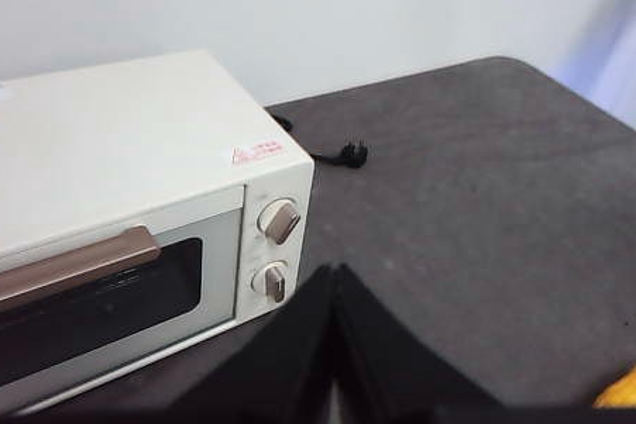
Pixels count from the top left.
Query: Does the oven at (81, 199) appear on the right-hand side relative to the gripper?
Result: No
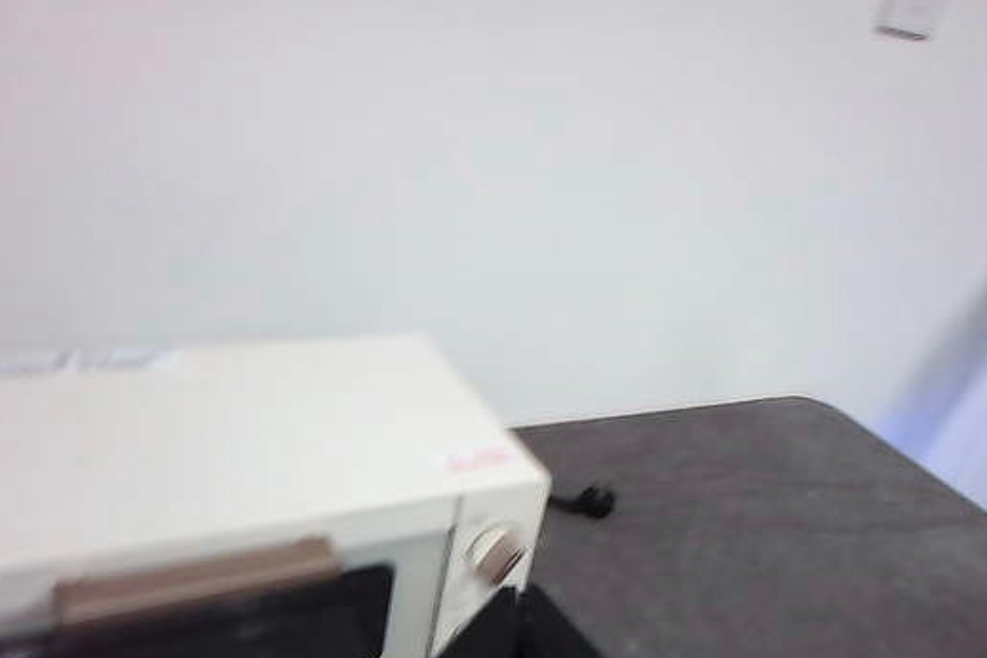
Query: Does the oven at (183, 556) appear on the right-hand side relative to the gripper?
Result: No
